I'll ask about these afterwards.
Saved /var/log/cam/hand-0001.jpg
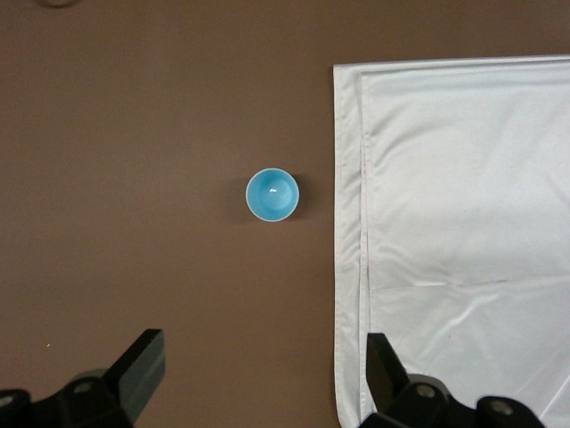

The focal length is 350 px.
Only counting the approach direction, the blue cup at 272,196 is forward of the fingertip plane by 42 cm.
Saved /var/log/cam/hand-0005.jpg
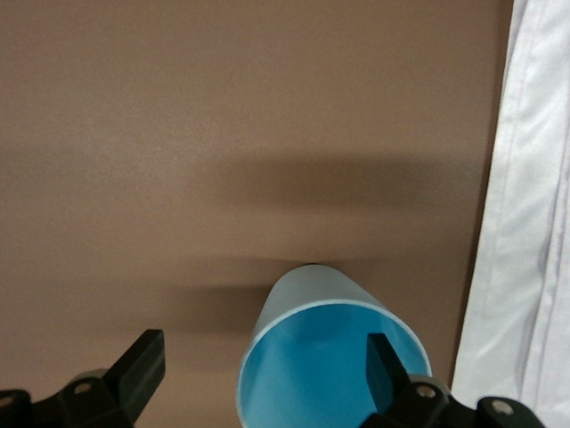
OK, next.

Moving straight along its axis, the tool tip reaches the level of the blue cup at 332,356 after 4 cm.
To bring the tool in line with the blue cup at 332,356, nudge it right.
